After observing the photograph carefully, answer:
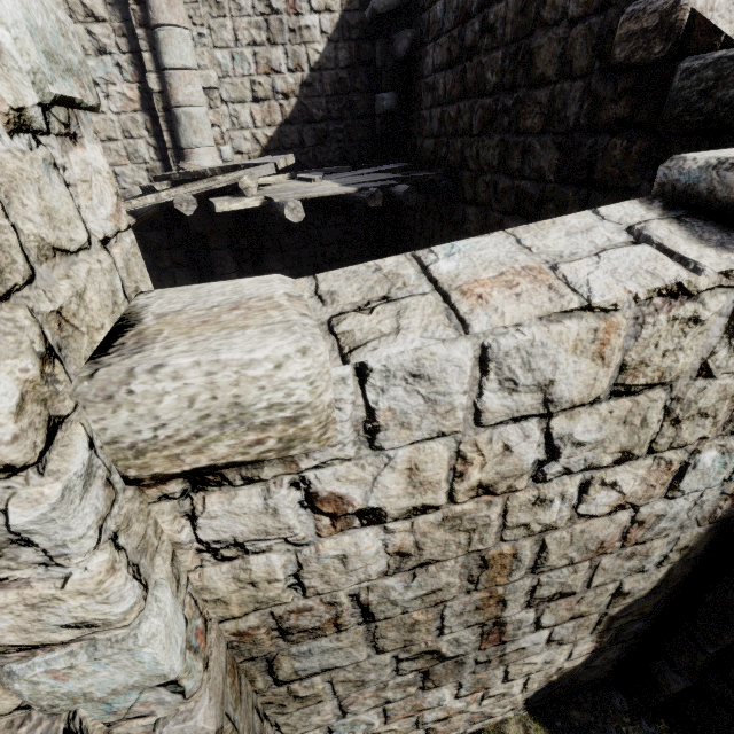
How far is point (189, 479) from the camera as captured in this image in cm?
136

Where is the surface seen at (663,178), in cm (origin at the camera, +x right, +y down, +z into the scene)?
(149, -95, 185)

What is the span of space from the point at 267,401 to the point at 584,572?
8.79 feet

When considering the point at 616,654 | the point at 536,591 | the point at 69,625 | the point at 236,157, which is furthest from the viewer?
the point at 236,157

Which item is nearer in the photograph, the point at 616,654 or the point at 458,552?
the point at 458,552

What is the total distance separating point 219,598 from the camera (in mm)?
1763

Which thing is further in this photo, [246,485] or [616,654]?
[616,654]

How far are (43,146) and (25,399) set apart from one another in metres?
0.81

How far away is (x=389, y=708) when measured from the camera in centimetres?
306

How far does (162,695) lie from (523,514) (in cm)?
181

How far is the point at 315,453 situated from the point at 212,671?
119 centimetres

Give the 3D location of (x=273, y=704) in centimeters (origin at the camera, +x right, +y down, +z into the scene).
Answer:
(-64, 231, 251)

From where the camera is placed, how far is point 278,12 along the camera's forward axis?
25.0ft

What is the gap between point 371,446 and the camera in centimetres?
148

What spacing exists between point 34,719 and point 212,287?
1.66m

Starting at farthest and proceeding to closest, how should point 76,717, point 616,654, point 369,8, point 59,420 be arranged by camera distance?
point 369,8 > point 616,654 > point 76,717 > point 59,420

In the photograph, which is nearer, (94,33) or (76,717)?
(76,717)

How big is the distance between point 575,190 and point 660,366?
10.3 ft

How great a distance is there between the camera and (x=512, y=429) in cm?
163

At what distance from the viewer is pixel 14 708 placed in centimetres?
124

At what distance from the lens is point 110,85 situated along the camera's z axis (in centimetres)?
758

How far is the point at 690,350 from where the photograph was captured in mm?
1628

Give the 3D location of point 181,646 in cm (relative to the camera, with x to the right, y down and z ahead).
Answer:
(-69, 104, 137)
